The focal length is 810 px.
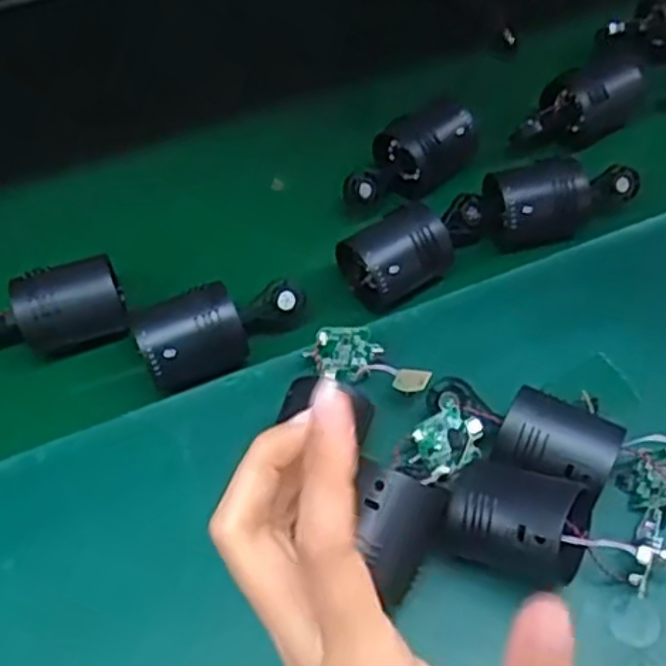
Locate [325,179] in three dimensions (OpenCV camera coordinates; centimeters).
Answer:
(-0.5, -13.4, 71.4)

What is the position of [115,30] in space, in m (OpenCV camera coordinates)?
(-0.238, -0.334, 0.920)

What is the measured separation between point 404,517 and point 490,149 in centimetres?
35.2

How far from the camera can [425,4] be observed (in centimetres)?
103.7

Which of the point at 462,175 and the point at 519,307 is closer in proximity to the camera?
the point at 519,307

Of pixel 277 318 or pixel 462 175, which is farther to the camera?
pixel 462 175

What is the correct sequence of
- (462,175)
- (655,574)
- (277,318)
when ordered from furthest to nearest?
(462,175), (277,318), (655,574)

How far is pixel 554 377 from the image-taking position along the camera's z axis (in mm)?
581

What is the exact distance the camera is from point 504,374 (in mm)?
579

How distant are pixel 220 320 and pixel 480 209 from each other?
8.31 inches

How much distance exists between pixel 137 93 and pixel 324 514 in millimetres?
855

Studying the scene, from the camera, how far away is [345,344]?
0.538 meters

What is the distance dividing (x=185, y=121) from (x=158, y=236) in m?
0.294

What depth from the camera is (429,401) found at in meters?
0.493

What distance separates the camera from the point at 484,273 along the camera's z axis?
59.6 cm

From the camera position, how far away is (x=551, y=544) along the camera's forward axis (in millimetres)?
420

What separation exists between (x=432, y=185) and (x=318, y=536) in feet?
1.603

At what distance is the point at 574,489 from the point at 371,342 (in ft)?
0.557

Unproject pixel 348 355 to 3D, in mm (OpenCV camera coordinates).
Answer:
(11, 15, 540)

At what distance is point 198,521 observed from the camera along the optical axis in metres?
0.507

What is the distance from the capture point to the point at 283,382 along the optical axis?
0.544 meters

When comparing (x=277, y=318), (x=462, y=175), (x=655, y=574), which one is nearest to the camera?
(x=655, y=574)
